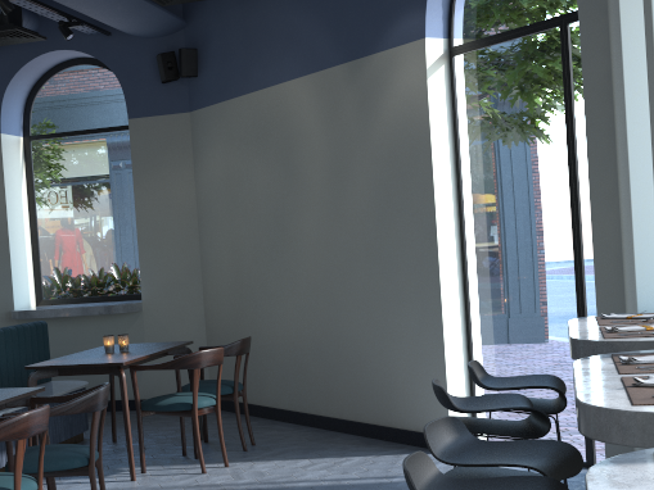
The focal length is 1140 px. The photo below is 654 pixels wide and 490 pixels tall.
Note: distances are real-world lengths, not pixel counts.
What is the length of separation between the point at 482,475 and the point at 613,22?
308cm

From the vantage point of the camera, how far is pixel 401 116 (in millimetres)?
7711

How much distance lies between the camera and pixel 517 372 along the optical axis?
7.24 metres

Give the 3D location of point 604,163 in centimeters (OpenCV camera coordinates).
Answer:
(147, -43, 630)

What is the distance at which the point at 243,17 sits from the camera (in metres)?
9.34

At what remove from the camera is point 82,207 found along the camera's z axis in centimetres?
1096

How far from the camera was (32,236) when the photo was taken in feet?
36.2

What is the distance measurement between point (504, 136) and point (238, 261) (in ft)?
10.3

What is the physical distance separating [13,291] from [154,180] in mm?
1773

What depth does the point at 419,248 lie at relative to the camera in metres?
7.63

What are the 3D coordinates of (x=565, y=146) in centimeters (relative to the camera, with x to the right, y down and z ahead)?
(137, -56, 681)

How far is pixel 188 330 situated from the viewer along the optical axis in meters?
10.3

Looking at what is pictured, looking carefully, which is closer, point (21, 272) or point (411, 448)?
point (411, 448)

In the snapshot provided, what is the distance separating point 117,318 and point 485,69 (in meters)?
4.57

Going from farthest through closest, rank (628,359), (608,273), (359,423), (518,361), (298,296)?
(298,296)
(359,423)
(518,361)
(608,273)
(628,359)

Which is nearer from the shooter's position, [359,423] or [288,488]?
[288,488]

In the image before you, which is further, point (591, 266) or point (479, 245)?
point (479, 245)

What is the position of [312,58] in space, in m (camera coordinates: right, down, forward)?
(-0.11, -1.38, 8.54)

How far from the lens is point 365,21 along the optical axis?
7982 millimetres

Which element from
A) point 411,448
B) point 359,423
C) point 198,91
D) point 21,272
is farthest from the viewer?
point 21,272

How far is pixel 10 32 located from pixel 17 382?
10.3 ft

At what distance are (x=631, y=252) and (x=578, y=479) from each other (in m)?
1.65

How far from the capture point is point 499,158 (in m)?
7.27
